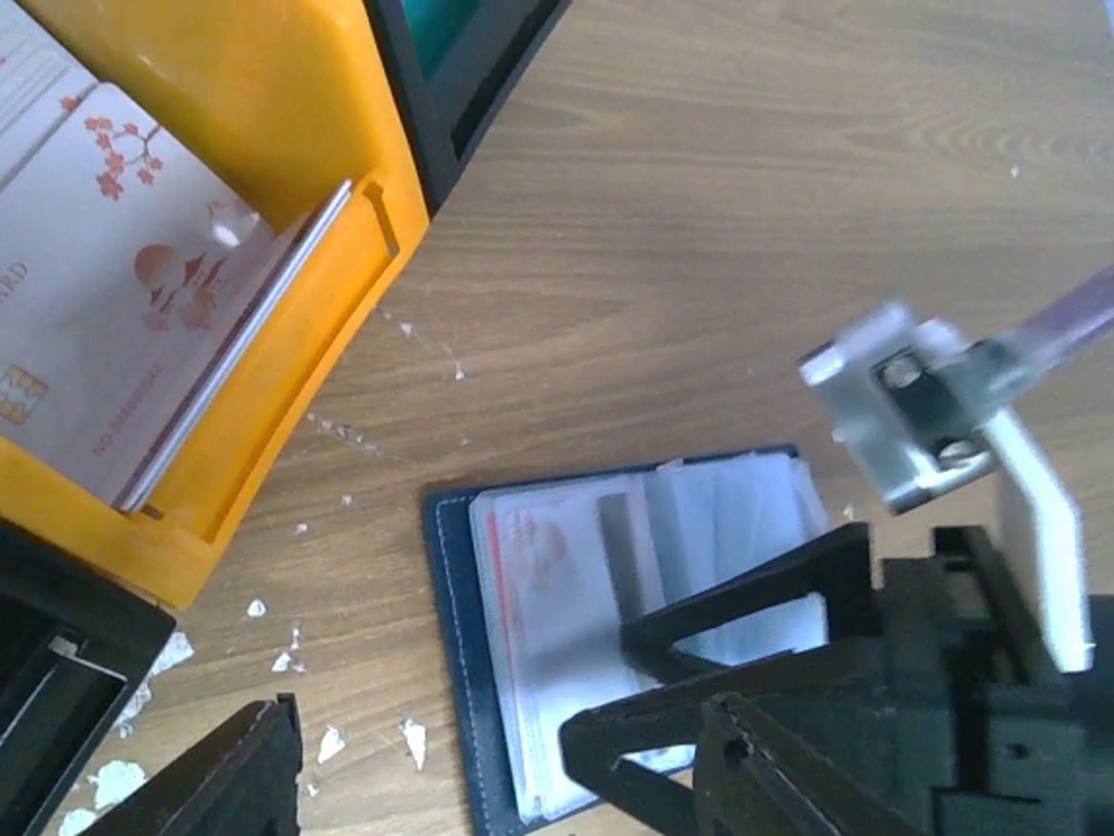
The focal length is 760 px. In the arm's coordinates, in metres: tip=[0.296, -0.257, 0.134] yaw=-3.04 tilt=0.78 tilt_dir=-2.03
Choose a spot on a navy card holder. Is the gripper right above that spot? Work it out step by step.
Navy card holder: pixel (455, 660)
Where the gripper would land: (284, 684)
Gap right in the picture ≈ 0.047 m
Gap up in the picture ≈ 0.005 m
Picture right, in the arm's axes = (cos(yaw), sin(yaw)) = (cos(-3.04), sin(-3.04)) = (-0.995, -0.101)
Picture up, in the arm's axes = (-sin(yaw), cos(yaw)) = (0.101, -0.995)
Move = gap right · picture right + gap up · picture up = 0.047 · (-0.995, -0.101) + 0.005 · (0.101, -0.995) = (-0.046, -0.010) m
New position = tip + move = (0.296, -0.257) + (-0.046, -0.010) = (0.250, -0.267) m
Length of the move = √((-0.046)² + (-0.010)²) = 0.047 m
Lined up (within 0.02 m)? 0.047 ≥ 0.02, so no
